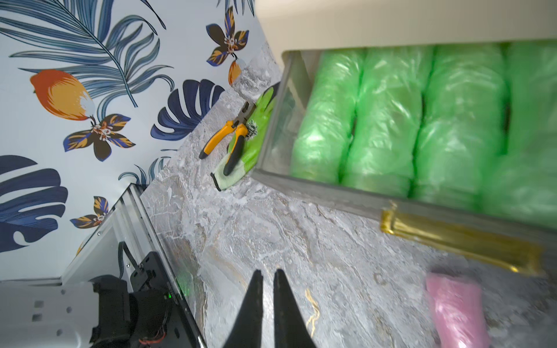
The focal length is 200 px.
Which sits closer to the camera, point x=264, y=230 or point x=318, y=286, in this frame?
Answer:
Pretty sure it's point x=318, y=286.
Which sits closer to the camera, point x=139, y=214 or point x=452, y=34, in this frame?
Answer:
Pretty sure it's point x=452, y=34.
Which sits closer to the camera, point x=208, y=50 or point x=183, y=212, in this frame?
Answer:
Pretty sure it's point x=183, y=212.
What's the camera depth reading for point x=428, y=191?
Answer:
3.9 inches or so.
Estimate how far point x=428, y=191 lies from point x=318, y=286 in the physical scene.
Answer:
I get 8.6 inches.
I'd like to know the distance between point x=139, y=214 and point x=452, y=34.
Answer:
About 22.0 inches.
